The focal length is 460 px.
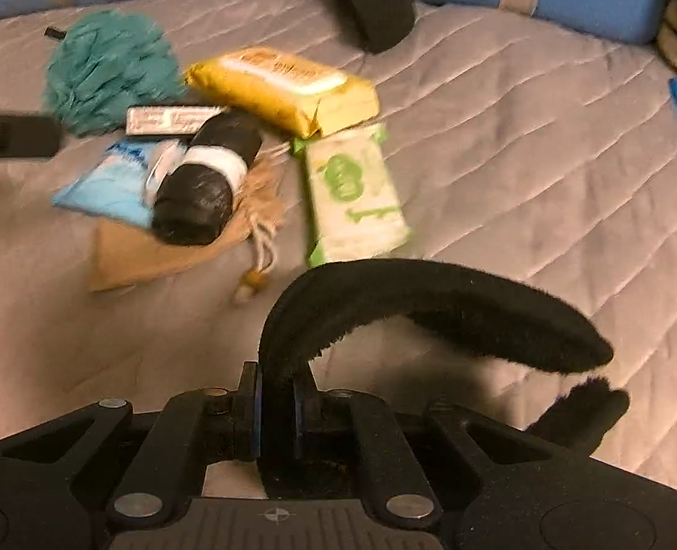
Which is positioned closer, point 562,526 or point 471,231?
point 562,526

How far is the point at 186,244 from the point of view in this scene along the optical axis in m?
0.273

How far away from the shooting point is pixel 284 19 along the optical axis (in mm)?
445

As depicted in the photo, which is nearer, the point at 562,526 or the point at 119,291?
the point at 562,526

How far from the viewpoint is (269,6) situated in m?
0.460

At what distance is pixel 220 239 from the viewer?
27.8 centimetres

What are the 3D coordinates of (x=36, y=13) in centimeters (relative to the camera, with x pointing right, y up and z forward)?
(-45.2, 40.7, 51.6)

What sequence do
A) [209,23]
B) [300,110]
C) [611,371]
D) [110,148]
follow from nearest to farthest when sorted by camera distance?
1. [611,371]
2. [300,110]
3. [110,148]
4. [209,23]

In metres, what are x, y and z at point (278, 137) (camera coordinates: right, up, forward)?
(-0.045, 0.106, 0.343)

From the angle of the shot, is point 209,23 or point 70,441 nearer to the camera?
point 70,441

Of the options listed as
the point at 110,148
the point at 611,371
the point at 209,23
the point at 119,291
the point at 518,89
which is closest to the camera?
the point at 611,371

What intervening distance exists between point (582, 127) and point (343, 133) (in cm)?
20.8

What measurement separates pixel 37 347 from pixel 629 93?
55.1cm

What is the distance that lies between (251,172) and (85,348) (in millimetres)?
159

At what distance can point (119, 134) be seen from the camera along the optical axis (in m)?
0.354

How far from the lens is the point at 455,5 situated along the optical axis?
42.6cm

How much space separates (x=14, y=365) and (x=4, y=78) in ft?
1.343

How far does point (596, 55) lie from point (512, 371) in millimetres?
372

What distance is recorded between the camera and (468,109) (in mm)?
350

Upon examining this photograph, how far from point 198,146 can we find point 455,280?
19.5 cm

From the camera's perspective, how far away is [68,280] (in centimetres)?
27.6

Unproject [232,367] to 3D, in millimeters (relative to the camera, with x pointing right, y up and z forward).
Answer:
(-58, -51, 247)

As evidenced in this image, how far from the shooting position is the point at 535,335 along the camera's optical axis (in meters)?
0.164
